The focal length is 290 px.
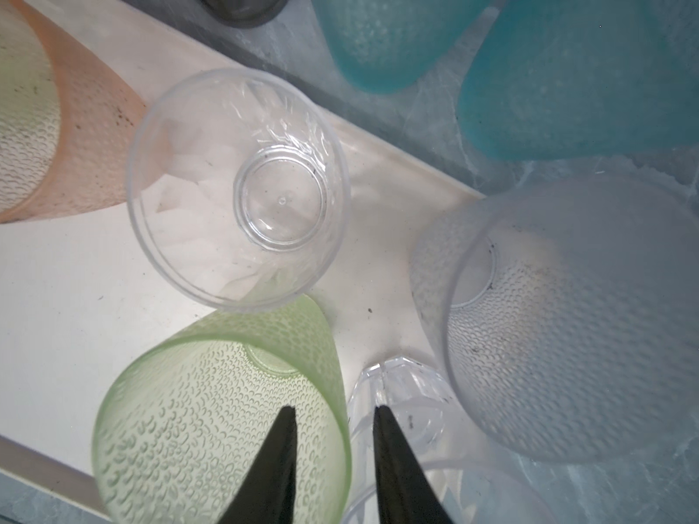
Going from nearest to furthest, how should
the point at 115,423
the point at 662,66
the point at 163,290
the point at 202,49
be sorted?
the point at 662,66
the point at 115,423
the point at 202,49
the point at 163,290

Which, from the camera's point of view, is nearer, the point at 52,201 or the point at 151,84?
the point at 52,201

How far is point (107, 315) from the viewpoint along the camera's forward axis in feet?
0.585

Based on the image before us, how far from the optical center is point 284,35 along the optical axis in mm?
160

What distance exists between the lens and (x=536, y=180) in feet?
0.581

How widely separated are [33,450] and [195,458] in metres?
0.174

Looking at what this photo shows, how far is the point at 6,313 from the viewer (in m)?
0.176

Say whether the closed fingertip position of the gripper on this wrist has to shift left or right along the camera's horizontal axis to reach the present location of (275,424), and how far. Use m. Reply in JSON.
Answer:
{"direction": "left", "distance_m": 0.017}

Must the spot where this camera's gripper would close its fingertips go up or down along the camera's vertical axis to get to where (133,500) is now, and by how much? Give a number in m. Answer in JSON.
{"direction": "down", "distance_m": 0.022}

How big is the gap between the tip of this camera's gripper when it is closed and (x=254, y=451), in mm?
68

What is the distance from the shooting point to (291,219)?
0.173m

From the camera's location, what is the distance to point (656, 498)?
0.694ft

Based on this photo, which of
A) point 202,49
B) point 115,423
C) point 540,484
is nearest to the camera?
point 115,423

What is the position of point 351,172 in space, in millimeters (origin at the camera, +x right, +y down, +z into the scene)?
(1, -49, 170)

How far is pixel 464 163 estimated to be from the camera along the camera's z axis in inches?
6.85

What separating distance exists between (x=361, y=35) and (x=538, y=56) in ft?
0.186

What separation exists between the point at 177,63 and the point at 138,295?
5.07 inches

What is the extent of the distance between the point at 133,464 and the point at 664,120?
173mm

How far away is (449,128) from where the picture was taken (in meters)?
0.171

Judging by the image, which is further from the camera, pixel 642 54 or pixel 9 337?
pixel 9 337

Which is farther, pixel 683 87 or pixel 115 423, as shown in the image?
pixel 115 423

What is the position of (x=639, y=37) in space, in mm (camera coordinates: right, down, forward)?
(60, -44, 62)

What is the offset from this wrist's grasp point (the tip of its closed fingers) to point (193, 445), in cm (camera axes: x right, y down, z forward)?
(-5.8, 2.0, 2.1)

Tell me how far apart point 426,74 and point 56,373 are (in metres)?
0.285

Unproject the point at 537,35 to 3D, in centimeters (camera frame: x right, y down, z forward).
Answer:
(5.4, -6.1, 8.4)

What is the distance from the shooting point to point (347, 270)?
0.585 feet
